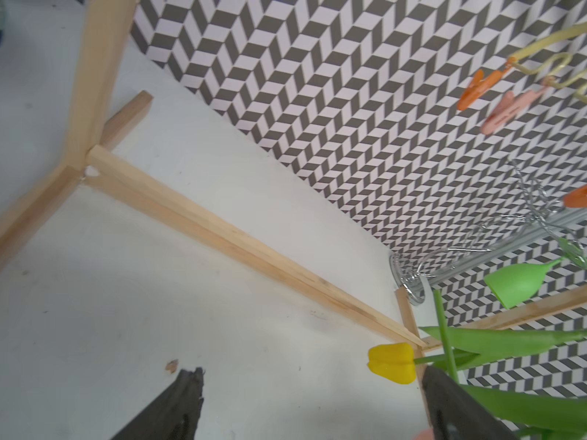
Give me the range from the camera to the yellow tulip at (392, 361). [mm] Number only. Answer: 227
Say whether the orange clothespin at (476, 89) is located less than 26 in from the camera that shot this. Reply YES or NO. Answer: YES
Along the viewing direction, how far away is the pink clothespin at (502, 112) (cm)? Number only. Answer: 46.3
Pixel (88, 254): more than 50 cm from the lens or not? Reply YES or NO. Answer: NO
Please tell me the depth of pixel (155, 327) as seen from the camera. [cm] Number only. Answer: 20.9
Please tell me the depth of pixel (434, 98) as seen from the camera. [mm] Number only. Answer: 447
